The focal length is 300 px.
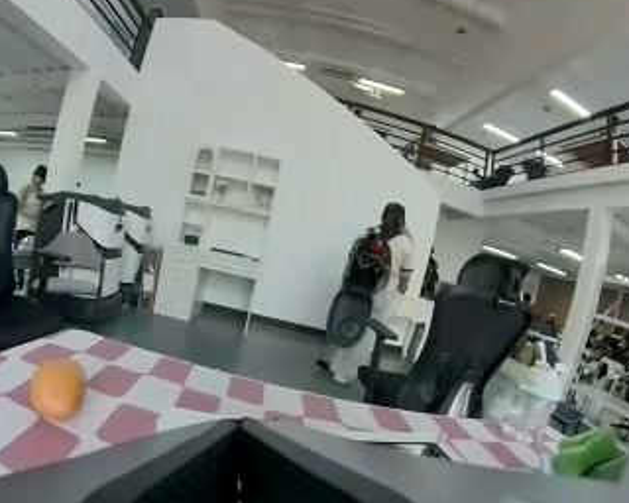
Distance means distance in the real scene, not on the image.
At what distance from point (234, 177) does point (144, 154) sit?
1.15m

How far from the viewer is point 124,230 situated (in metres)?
2.46

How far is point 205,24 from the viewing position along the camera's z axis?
3.05 meters

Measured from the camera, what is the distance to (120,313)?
7.644ft

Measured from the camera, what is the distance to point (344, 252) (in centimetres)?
344.9

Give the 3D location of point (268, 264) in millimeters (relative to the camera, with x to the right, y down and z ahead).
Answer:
(-510, 140, 3284)

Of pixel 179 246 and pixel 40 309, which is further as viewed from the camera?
pixel 179 246

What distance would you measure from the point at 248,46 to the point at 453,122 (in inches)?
225.88

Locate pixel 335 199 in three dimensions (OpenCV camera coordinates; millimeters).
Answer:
(238, -585, 3380)

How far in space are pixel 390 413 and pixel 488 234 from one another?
6.46m

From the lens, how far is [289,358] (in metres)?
2.59

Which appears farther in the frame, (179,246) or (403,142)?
(403,142)

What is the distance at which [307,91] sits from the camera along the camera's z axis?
327.3 cm

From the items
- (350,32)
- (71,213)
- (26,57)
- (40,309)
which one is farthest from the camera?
(350,32)

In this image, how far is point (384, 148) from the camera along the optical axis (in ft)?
11.38

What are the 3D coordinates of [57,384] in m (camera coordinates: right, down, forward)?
(-0.275, 0.146, 0.226)

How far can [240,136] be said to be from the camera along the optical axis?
316.3cm

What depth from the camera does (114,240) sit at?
6.800ft

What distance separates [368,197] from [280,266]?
127.9 centimetres

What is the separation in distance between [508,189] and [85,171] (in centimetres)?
726.5

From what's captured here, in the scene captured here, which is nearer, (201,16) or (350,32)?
(201,16)

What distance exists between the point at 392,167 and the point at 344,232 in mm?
950

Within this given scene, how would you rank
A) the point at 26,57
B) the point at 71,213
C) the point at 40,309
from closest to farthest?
the point at 40,309, the point at 71,213, the point at 26,57
